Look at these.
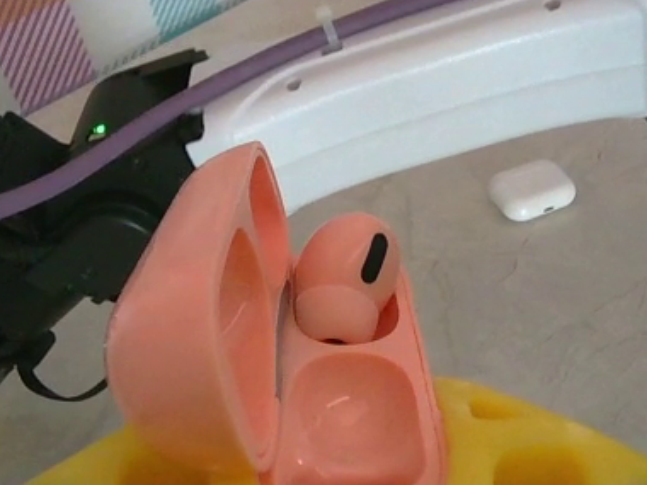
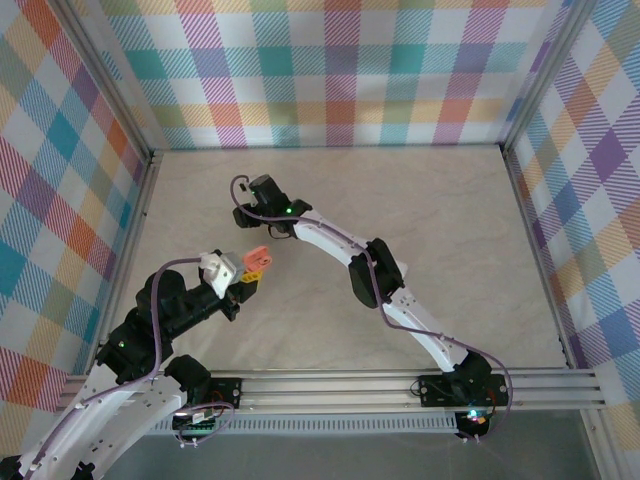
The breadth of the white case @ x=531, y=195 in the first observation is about 59 mm.
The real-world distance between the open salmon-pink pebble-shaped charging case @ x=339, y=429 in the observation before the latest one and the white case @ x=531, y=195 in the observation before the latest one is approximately 427 mm.
